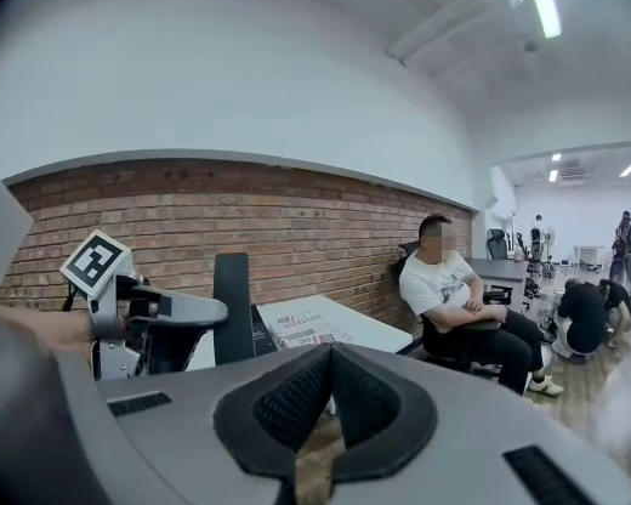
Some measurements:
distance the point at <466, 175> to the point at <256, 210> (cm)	243.1
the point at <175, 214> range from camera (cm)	69.8
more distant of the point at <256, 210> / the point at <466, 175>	point at <466, 175>
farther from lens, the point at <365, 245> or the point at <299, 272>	point at <365, 245>
